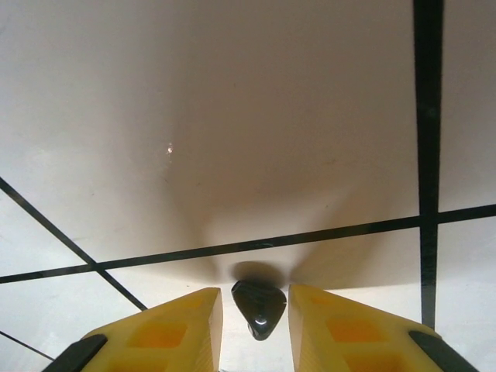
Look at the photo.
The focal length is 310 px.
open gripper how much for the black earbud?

0.014 m.

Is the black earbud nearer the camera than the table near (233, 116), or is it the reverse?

The table.

